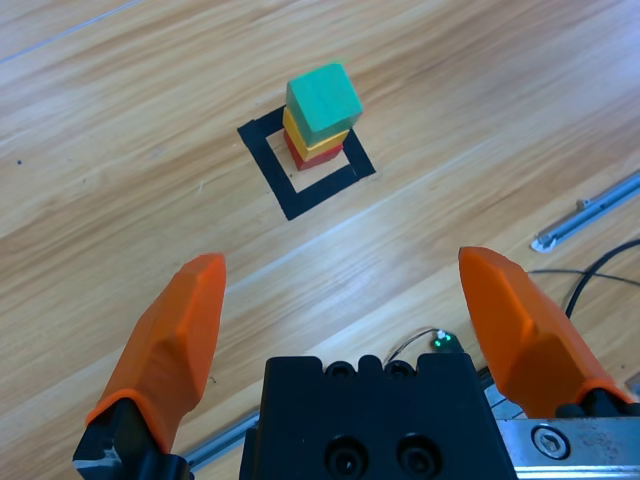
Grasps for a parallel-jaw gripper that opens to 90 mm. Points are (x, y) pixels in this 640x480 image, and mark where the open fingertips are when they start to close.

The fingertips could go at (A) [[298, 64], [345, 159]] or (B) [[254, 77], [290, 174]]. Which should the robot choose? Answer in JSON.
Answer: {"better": "A", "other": "slips"}

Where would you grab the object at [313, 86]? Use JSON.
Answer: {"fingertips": [[276, 122], [363, 103]]}

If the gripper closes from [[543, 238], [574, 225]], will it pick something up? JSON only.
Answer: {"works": false, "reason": "too_narrow"}

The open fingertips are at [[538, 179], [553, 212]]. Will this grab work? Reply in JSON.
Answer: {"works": false, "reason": "misses"}

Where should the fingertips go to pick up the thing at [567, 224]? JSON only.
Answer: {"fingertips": [[554, 214], [570, 244]]}

